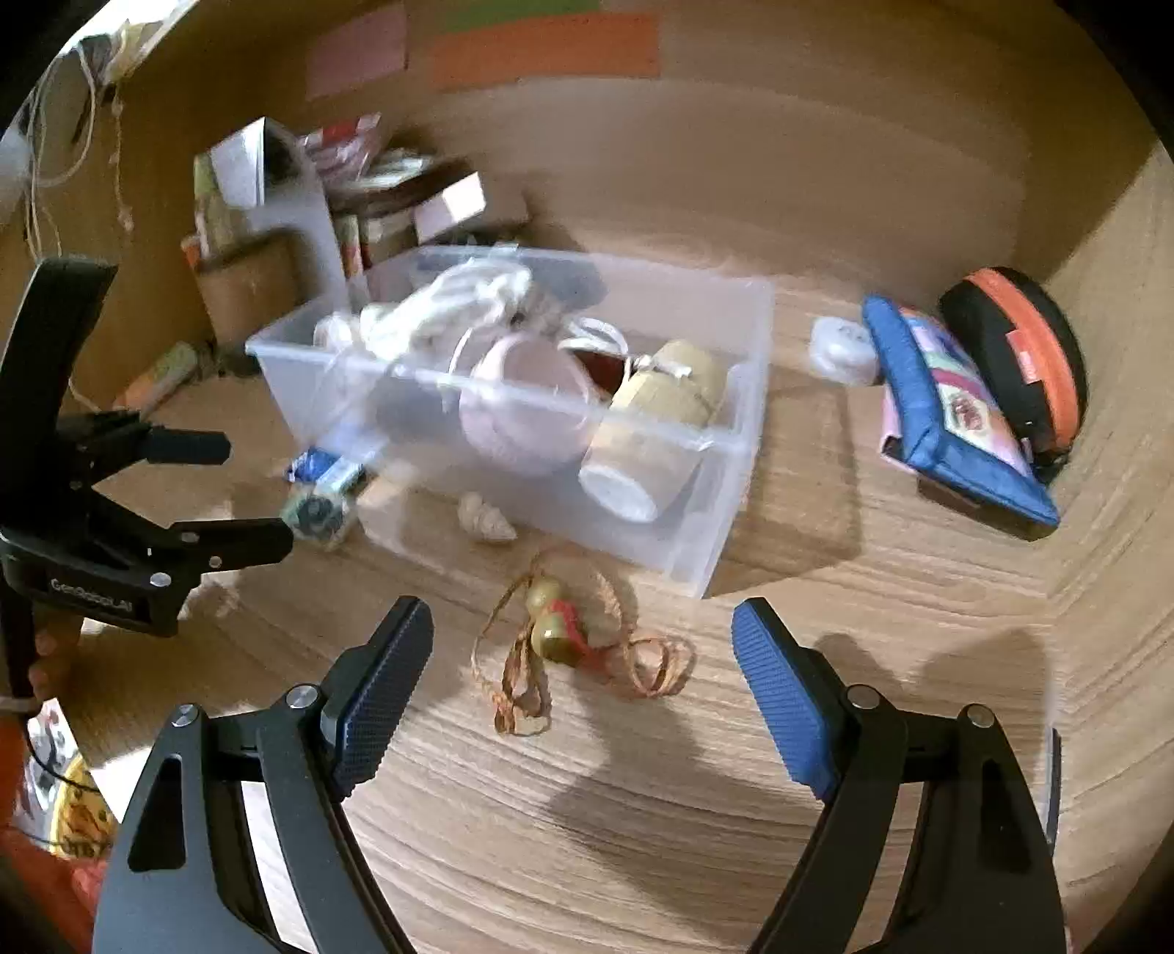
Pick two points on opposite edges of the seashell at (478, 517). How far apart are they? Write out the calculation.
Actual span ≈ 2.8 cm
Opposite edges: (458, 503), (511, 541)
Apparent span = sqrt((511 - 458)^2 + (541 - 503)^2) = 65 px
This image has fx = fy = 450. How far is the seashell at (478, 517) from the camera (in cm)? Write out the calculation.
Depth = focal length * actual span / apparent span = 450 * 2.8 / 65 = 19.4 cm
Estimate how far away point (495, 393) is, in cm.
14.4
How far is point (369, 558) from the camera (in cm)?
18.4
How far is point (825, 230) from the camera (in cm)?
27.6
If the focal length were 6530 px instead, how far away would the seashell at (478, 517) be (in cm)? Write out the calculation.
Depth = focal length * actual span / apparent span = 6530 * 2.8 / 65 = 281.3 cm
